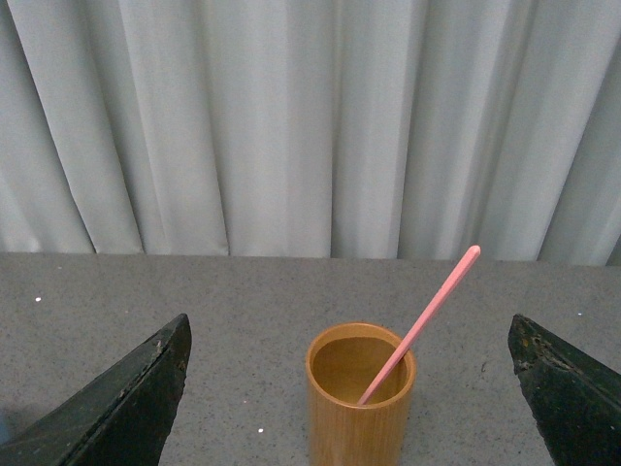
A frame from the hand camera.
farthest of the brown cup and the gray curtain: the gray curtain
